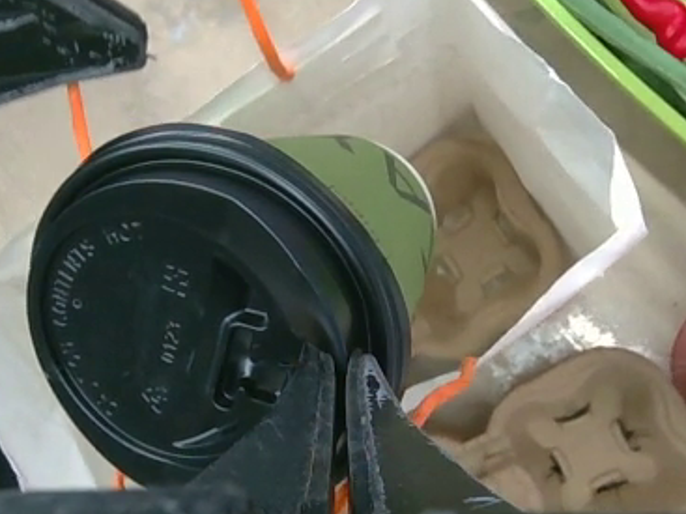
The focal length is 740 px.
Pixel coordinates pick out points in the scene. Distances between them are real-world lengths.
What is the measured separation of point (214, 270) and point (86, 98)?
480mm

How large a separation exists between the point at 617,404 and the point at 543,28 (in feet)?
0.83

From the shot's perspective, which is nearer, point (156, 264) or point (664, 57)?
point (156, 264)

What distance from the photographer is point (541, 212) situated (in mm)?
372

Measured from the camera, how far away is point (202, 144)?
5.86 inches

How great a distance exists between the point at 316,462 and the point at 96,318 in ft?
0.30

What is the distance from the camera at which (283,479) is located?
81 mm

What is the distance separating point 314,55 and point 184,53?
341mm

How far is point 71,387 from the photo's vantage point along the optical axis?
0.17 metres

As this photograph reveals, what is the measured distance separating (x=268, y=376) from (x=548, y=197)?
22.2 centimetres

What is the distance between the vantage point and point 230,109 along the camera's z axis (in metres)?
0.25

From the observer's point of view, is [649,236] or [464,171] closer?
[464,171]

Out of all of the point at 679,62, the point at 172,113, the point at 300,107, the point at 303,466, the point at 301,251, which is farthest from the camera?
the point at 172,113

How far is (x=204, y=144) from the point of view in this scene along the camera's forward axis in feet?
0.49

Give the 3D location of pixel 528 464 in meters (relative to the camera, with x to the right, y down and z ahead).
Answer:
(0.100, 0.112, 0.393)

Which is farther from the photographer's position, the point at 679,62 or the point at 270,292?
the point at 679,62

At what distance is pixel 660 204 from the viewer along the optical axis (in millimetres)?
462

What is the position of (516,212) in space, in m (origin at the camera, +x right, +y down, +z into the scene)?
(0.090, -0.023, 0.382)

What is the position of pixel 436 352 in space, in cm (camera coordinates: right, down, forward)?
(5.2, 5.4, 41.1)

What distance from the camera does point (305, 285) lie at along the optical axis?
0.14 m

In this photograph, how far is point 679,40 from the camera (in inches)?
15.46

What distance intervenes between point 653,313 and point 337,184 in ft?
1.11

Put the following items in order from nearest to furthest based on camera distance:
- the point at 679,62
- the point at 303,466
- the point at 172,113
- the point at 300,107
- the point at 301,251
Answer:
the point at 303,466, the point at 301,251, the point at 300,107, the point at 679,62, the point at 172,113
